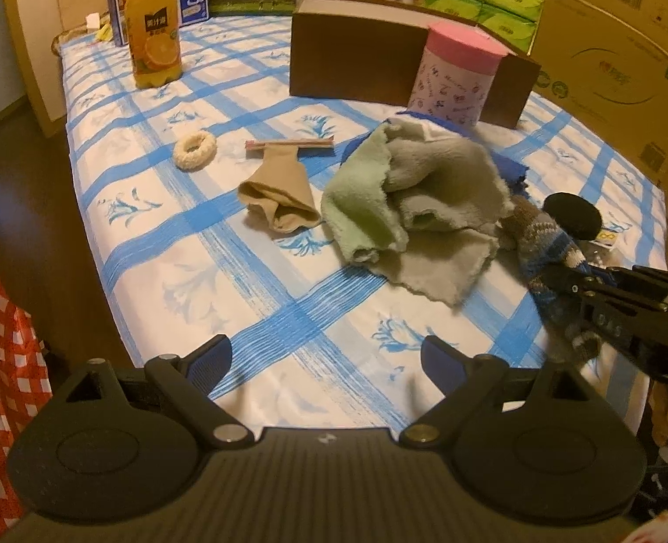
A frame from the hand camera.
(1) Quick one: depth of point (540, 57)?
Solution: 19.3 in
(2) how much farther is point (591, 119) compared to point (487, 101)
Solution: 4.0 in
(3) Depth of point (182, 70) from the viewer?
Solution: 17.0 in
(4) Give the 3D distance separating point (441, 159) and point (487, 101).
Solution: 11.2 in
